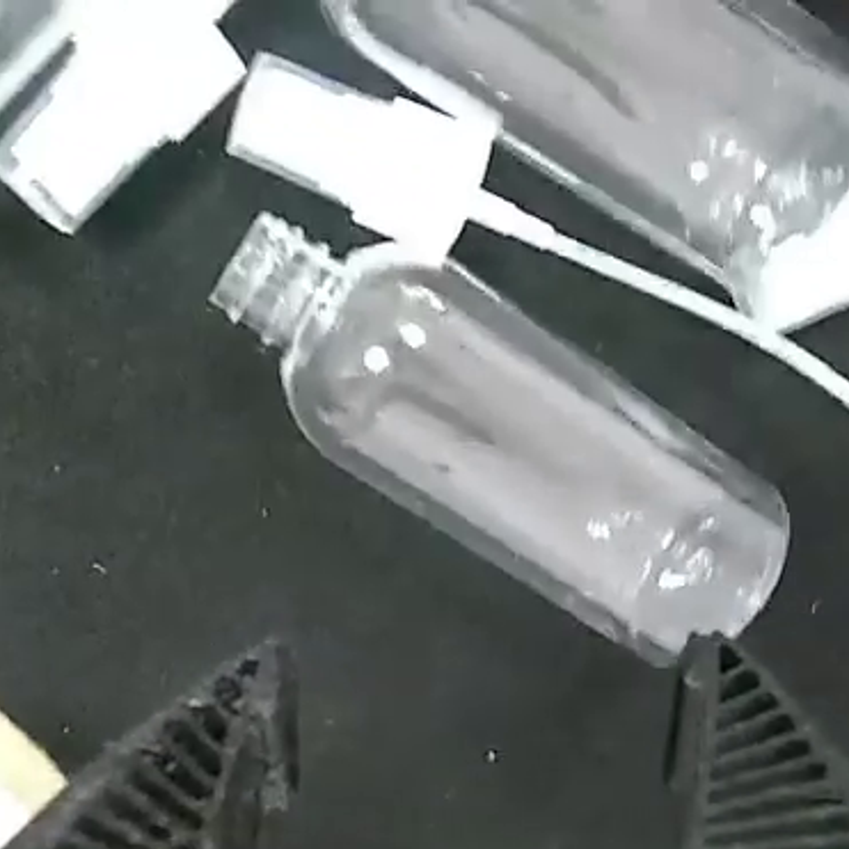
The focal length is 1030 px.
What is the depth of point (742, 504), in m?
0.203
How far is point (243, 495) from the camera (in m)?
0.213
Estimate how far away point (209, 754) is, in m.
0.113
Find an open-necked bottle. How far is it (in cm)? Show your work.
Location: (532, 447)
Opposite edges: (234, 256), (761, 608)
Size in the image = √((761 - 234)² + (608 - 256)²) = 634 px
Real size ≈ 12.0 cm
Distance from the camera = focal length · real size / size in the image = 1030 · 12.0 / 634 = 19.5 cm
